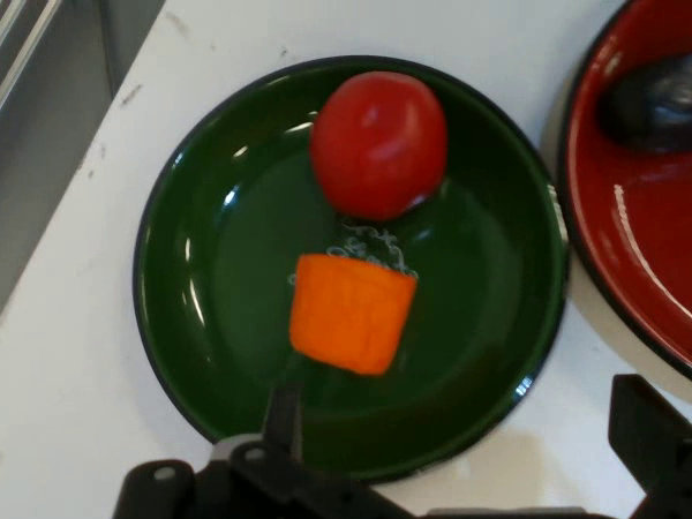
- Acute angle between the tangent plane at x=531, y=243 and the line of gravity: 34 degrees
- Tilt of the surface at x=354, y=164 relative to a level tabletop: 34 degrees
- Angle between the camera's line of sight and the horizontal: 72 degrees
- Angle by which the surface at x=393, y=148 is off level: 26 degrees
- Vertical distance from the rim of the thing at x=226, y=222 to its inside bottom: 0.031 meters
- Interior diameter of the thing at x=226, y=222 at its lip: 0.214 meters
